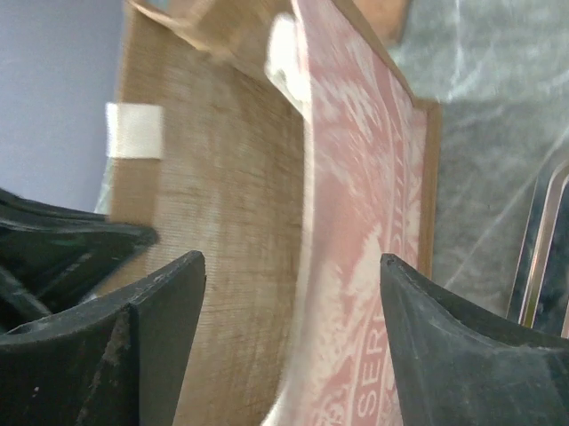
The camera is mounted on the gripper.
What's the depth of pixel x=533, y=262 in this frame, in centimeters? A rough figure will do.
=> Depth: 31 centimeters.
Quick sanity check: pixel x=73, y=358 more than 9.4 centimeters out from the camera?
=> no
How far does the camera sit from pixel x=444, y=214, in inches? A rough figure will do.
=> Roughly 14 inches.
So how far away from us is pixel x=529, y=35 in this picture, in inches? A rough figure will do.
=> 13 inches, roughly.
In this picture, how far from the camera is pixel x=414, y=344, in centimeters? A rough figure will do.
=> About 9 centimeters from the camera.
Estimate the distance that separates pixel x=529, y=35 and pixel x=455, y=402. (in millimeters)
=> Roughly 390 millimeters in a straight line.
